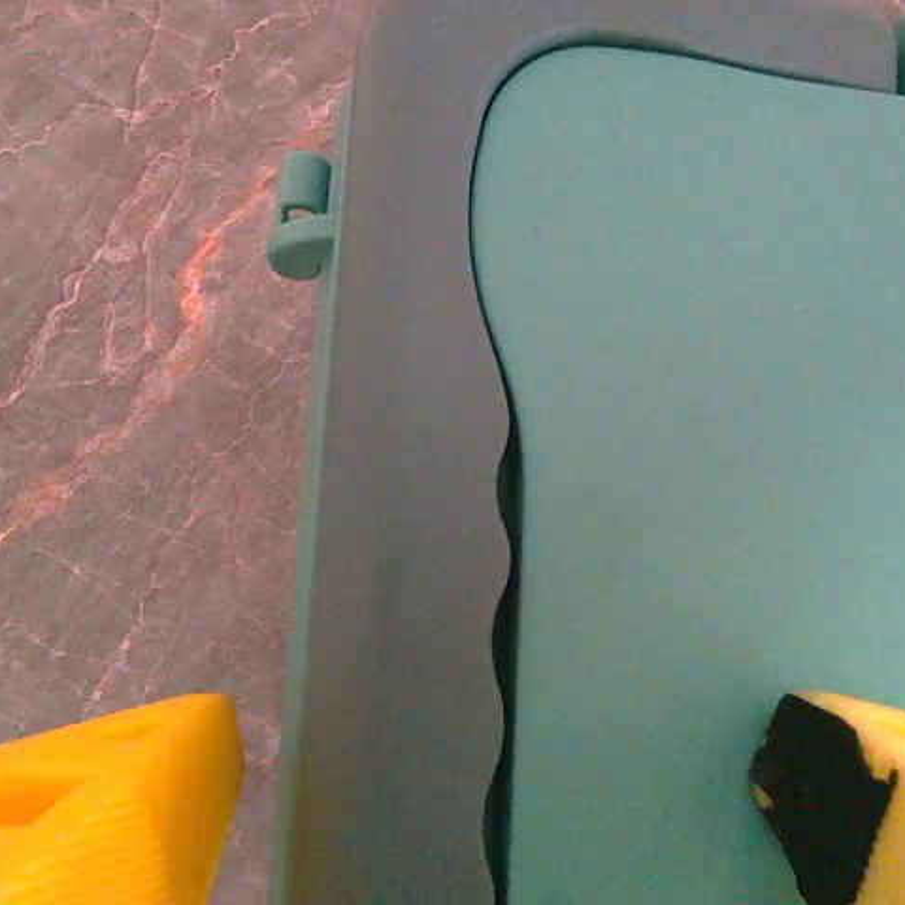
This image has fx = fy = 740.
You're looking through the wrist camera. How would you move to aim straight at the teal case at column 747, row 423? Answer: 30 mm right and 34 mm up.
how far do the fingers have to go forward to get to the teal case at column 747, row 423 Answer: That'd be 18 mm.
